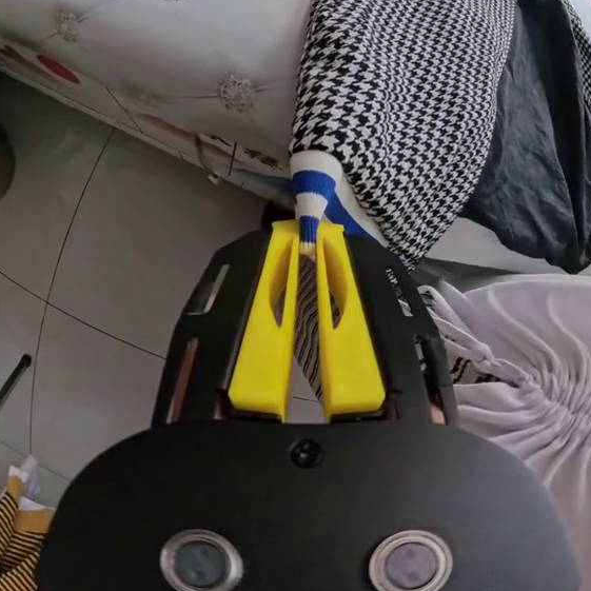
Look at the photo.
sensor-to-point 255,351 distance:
78 mm
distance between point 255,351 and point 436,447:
48 mm
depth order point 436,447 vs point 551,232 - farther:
Point 551,232
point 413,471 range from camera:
51 mm
